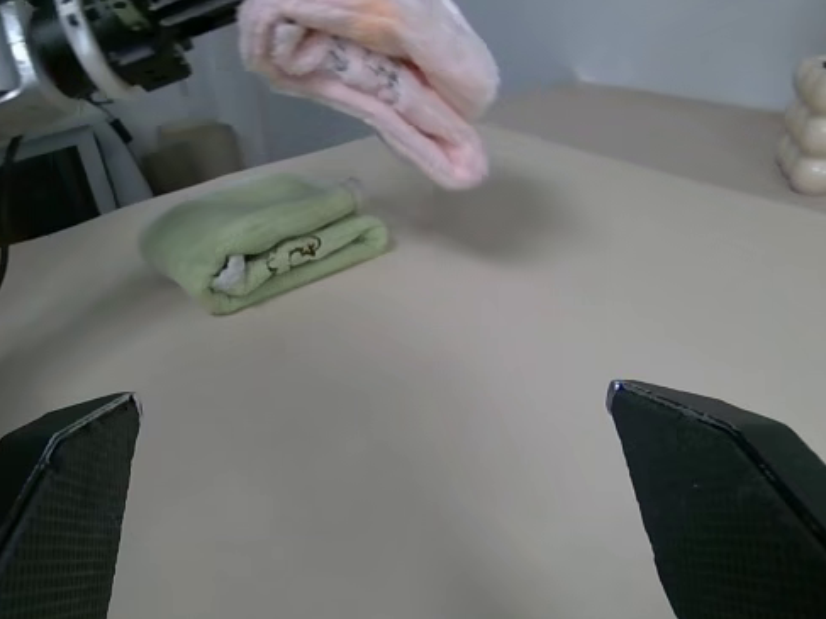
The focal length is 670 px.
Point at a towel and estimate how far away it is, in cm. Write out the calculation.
Position in the image: (246, 243)
Edges: (167, 274), (356, 199)
Span in pixels = √((356 - 167)² + (274 - 199)²) = 203 px
Physical span ≈ 14.4 cm
Depth = focal length × physical span / span in pixels = 670 × 14.4 / 203 = 47.5 cm
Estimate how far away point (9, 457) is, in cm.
7.2
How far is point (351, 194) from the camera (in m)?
0.479
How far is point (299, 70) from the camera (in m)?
0.353
